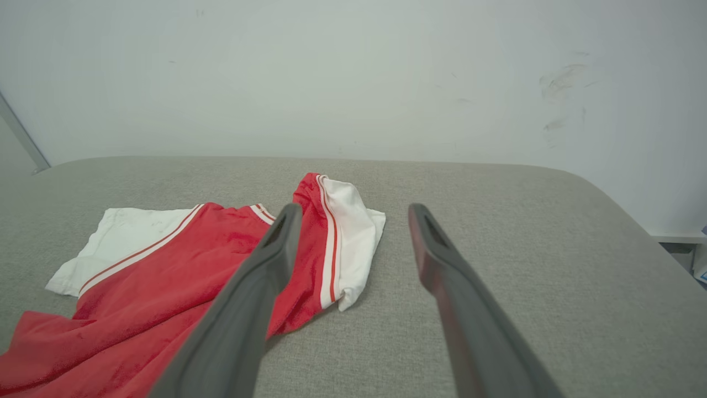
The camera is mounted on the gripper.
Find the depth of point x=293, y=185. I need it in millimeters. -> Roughly 417mm from the viewpoint.
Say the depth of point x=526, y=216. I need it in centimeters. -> It's 34.9cm away.
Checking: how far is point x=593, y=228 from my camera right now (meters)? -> Somewhere near 0.331m.
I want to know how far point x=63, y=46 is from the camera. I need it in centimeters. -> Roughly 60.9cm from the viewpoint.
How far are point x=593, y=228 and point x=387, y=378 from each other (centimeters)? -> I get 32.1cm.
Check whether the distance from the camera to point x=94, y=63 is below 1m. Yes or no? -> Yes.
